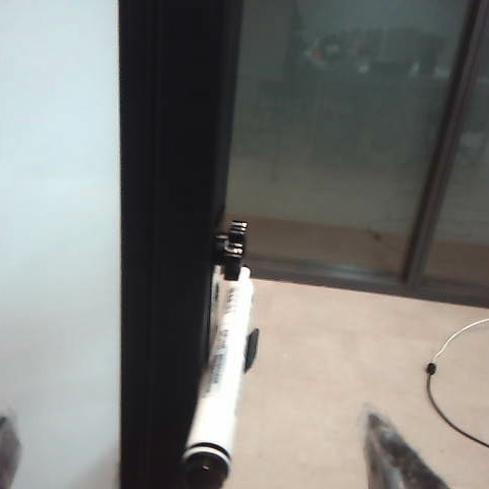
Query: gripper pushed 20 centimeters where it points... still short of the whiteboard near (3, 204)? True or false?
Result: False.
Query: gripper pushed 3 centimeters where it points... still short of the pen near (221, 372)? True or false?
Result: True.
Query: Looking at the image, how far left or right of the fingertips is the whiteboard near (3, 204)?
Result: Left: 3.2 inches.
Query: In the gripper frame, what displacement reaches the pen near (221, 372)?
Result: Right: 0.1 inches, down: 2.1 inches, forward: 2.5 inches.
